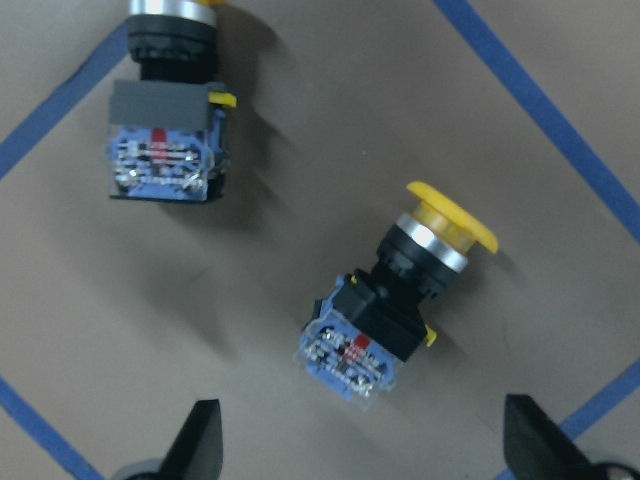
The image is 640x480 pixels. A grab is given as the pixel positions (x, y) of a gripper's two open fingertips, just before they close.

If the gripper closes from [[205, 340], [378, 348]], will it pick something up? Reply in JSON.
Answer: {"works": false, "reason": "finger_hits_object"}

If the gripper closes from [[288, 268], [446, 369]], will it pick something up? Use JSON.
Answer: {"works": true}

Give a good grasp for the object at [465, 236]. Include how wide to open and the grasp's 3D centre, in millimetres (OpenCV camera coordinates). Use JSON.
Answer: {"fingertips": [[325, 244], [454, 338]], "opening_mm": 63, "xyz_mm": [27, 20, 183]}

